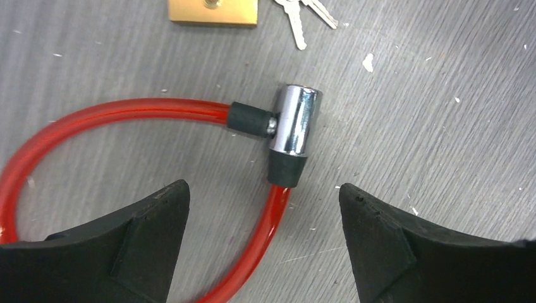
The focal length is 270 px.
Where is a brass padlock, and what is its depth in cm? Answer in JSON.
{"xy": [211, 12], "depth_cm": 15.3}
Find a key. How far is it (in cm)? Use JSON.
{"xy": [324, 12], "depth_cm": 16.4}
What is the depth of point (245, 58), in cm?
17.1
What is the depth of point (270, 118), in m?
0.164
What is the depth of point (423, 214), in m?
0.189
